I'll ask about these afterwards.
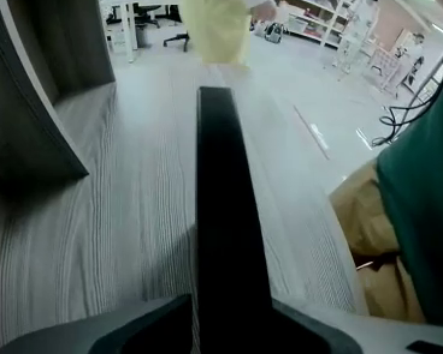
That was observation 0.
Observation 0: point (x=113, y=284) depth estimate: 0.130 m.
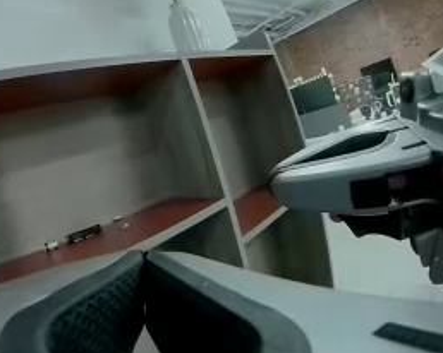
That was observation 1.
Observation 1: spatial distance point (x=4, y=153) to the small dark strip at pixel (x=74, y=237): 0.173 m.
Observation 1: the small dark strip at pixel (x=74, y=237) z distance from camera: 0.346 m.
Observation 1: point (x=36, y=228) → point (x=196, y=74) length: 0.424 m.
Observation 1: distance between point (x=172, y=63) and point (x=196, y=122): 0.102 m.
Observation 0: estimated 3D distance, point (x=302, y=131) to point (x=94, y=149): 1.867 m.
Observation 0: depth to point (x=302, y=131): 1.746 m.
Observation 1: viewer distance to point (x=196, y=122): 0.386 m.
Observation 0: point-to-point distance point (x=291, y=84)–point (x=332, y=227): 2.652 m.
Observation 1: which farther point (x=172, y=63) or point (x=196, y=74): Point (x=196, y=74).
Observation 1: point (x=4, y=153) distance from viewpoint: 0.302 m.
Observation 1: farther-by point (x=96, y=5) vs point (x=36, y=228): 0.089 m.
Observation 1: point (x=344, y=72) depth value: 5.275 m.
